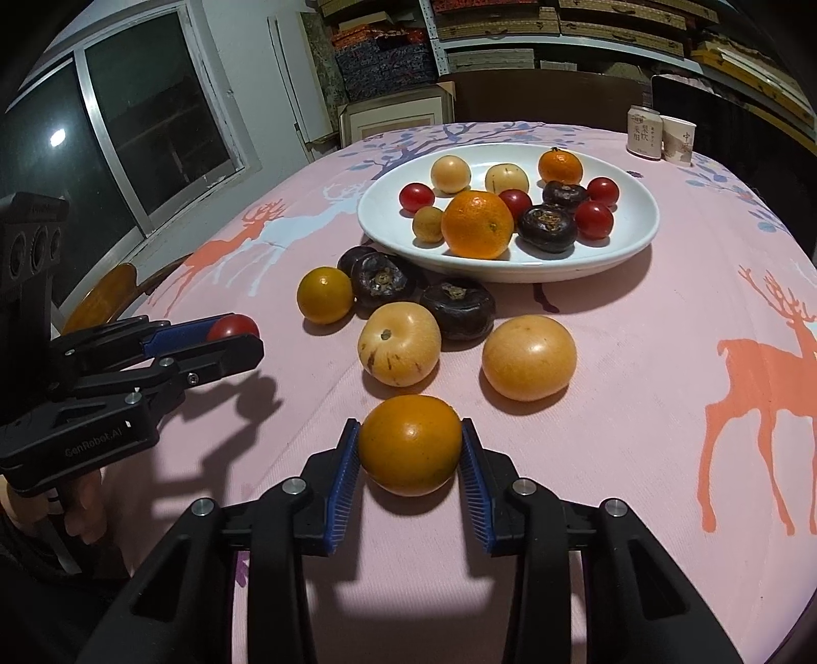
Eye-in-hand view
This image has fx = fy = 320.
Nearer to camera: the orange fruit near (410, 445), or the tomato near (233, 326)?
the orange fruit
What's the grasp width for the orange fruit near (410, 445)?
~37 millimeters
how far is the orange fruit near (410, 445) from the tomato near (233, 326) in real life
~106 millimeters
